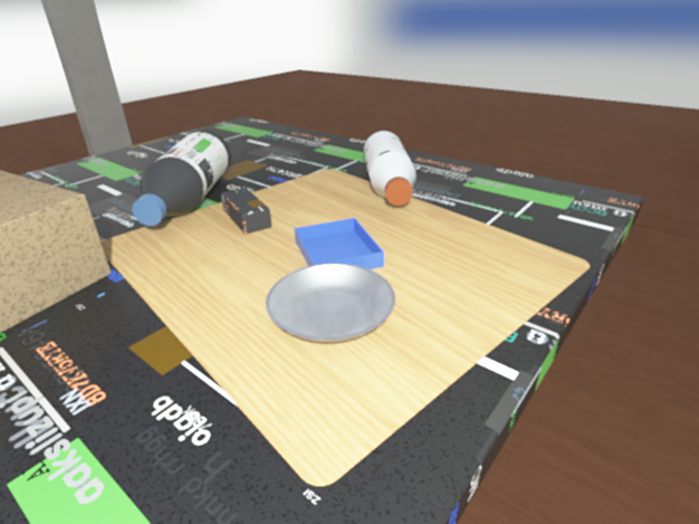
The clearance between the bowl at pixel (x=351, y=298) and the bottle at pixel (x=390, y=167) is 14.2 centimeters.
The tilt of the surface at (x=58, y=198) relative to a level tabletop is 2°.
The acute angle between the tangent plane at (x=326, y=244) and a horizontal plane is 0°.
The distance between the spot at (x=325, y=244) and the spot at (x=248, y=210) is 9.3 centimeters.
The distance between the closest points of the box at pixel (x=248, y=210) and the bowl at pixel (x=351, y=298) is 12.3 centimeters.
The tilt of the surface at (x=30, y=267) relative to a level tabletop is 90°.
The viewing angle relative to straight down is 59°.
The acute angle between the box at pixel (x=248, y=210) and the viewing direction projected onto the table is 30°.
